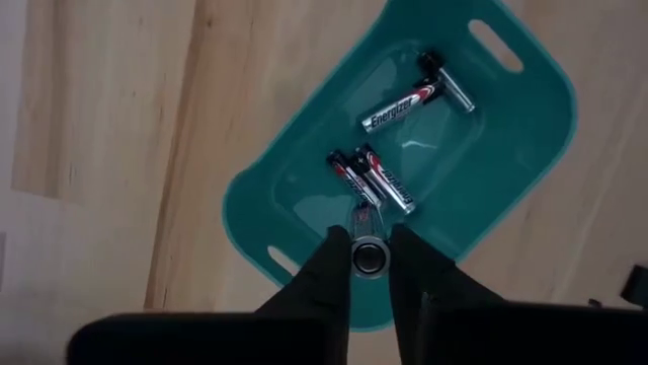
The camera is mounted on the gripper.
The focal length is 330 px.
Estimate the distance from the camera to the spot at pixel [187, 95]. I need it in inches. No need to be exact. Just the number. 8
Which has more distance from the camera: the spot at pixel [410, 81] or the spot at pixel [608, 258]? spot at pixel [608, 258]
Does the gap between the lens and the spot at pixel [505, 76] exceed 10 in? No
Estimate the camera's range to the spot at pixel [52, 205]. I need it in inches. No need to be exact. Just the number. 8
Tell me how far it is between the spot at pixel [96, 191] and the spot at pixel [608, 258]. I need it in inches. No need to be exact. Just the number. 13
